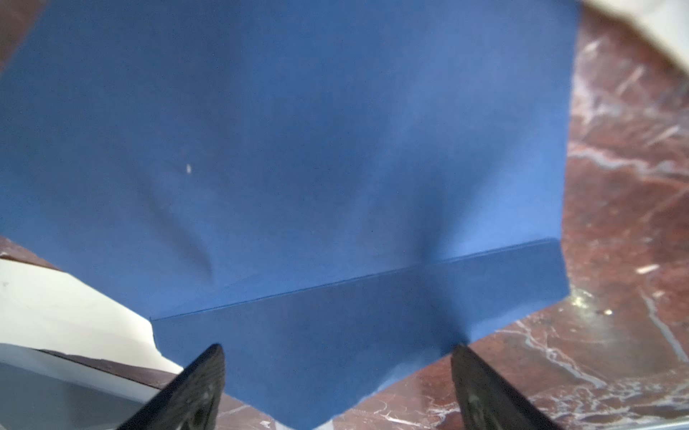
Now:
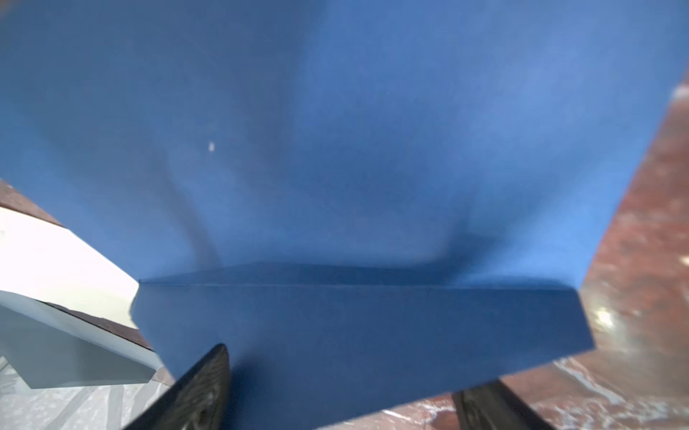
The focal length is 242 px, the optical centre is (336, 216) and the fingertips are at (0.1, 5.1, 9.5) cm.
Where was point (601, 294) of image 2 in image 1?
[580, 298]
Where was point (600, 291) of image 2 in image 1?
[579, 296]
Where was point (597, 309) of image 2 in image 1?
[578, 310]
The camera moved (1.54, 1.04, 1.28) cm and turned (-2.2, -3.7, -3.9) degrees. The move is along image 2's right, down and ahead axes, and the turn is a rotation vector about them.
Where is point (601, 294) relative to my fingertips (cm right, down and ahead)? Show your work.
In image 1: (580, 298)
Lens distortion: small, but non-square pixels can throw off triangulation
Estimated depth ≈ 7.8 cm
Right of the camera ≈ 8.6 cm
Down from the camera ≈ 2.3 cm
From the fingertips = (right, down, depth) − fingertips = (8.6, 2.3, 7.8) − (0.1, 5.1, 9.5) = (8.5, -2.8, -1.7) cm
Would closing now pinch that exact spot? no
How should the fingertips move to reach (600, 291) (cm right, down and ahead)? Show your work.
In image 1: (579, 296)
Lens distortion: small
Without the rotation = (579, 296) rotated by (2.2, 3.7, 3.9) degrees = (603, 309)
Shift in y = 309 − 291 = 18 px
Pixels from centre = 309 − 216 = 93 px
Depth = (focal length × move down − pixels from centre × move ahead) / shift = (242 × 1.04 − 93 × 1.28) / 18 = (251.68 − 119.04) / 18 = 132.64 / 18 = 7.4 cm
Right of the camera ≈ 8.1 cm
Down from the camera ≈ 2.1 cm
From the fingertips = (right, down, depth) − fingertips = (8.1, 2.1, 7.4) − (0.1, 5.1, 9.5) = (8.0, -3.0, -2.1) cm
Would closing now pinch that exact spot? no
